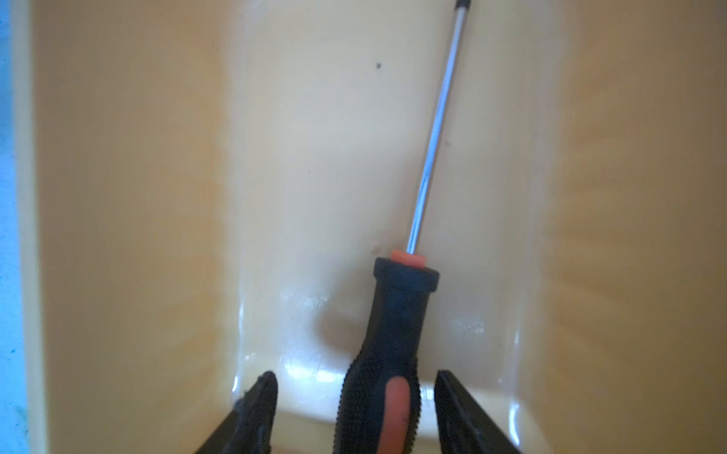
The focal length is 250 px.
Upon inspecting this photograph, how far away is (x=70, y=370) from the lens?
0.072m

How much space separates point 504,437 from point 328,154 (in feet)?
0.350

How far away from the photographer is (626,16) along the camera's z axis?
77mm

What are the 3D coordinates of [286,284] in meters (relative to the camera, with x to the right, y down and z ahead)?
(-0.033, 0.020, 0.120)

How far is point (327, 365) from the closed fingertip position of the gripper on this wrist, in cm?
3.0

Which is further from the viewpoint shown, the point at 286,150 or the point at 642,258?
the point at 286,150

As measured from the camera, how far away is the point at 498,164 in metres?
0.104

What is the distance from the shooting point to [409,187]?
110 millimetres

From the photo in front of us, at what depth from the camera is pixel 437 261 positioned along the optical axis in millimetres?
111

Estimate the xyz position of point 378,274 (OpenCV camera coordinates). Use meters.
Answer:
(0.008, 0.013, 0.099)

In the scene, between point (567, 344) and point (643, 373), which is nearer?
point (643, 373)

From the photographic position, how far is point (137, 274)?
8.7 centimetres

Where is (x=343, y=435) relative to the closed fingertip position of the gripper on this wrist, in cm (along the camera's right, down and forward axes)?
(-0.4, 1.9, 0.1)

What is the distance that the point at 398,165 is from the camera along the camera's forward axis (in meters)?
0.109

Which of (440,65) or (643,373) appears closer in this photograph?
(643,373)

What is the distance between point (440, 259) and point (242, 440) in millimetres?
89

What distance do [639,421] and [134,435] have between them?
15.9 centimetres

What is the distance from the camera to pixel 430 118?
0.106m

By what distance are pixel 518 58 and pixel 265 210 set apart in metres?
0.120

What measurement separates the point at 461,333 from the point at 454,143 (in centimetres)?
7.6

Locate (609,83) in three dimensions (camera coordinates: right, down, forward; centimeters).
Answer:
(8.1, -4.7, 8.2)

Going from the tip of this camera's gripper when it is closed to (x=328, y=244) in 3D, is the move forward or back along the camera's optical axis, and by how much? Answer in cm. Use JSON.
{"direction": "forward", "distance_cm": 2.2}

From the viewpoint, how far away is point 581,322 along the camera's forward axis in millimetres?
89

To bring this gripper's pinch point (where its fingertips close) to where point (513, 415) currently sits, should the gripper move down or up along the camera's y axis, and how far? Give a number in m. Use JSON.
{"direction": "down", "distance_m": 0.022}
